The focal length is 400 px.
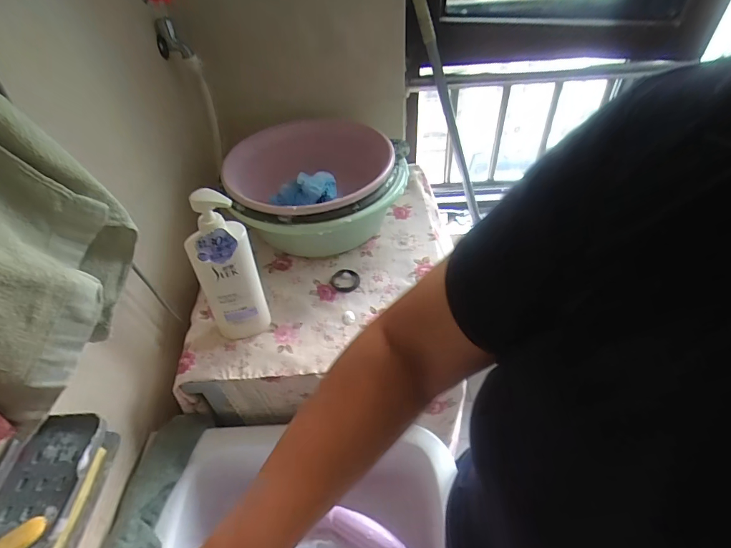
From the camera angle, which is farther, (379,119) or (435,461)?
(379,119)

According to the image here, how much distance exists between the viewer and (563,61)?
1039mm

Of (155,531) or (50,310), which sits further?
(155,531)

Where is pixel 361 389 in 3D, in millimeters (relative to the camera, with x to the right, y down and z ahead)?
(-3, 85, 295)

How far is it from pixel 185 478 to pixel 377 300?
0.423 metres

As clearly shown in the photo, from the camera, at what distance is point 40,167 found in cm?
33.9

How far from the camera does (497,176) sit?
1385mm

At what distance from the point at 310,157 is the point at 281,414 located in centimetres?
59.4

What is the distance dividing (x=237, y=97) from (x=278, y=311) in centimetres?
70.9

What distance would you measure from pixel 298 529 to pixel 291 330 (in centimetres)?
44.1

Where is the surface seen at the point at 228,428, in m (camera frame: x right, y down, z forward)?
(-0.230, 0.260, 0.675)

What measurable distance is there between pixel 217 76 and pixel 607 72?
0.988 m

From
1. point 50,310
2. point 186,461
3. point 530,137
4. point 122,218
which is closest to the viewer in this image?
point 50,310

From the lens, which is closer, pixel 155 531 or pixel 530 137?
pixel 155 531

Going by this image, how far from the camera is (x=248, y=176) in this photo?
1.024 metres

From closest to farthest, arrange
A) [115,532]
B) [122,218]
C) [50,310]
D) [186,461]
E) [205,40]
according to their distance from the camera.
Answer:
[50,310] < [122,218] < [115,532] < [186,461] < [205,40]

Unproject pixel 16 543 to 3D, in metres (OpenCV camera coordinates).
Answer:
(-0.311, 0.240, 0.358)

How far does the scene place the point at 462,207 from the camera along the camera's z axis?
1.343m

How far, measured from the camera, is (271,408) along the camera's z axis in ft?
2.260

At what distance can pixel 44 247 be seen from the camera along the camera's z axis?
363 millimetres

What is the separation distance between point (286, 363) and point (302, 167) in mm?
550

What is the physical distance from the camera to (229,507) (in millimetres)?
656

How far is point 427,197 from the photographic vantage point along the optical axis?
1011 millimetres
